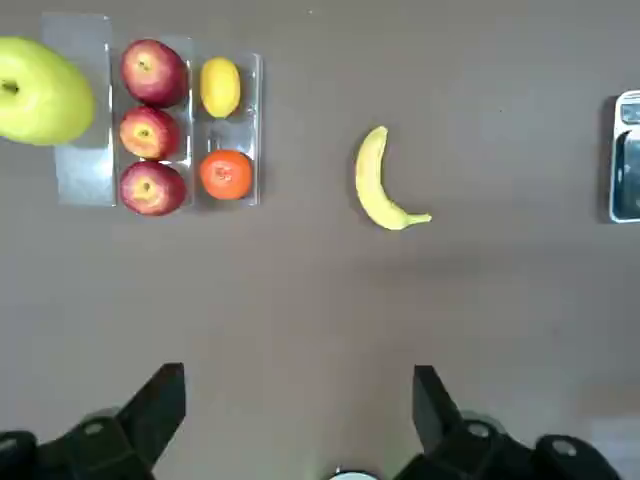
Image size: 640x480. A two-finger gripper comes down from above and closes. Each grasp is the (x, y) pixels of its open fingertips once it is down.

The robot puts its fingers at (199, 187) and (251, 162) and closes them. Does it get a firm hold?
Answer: No

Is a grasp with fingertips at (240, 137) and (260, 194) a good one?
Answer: No

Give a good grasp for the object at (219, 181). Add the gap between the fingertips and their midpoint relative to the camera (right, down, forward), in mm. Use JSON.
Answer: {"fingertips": [[228, 144], [229, 204]], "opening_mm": 90, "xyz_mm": [-142, -108, 592]}

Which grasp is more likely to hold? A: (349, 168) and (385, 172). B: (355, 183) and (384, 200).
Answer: A

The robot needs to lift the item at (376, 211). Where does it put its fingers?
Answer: [[354, 203], [387, 185]]

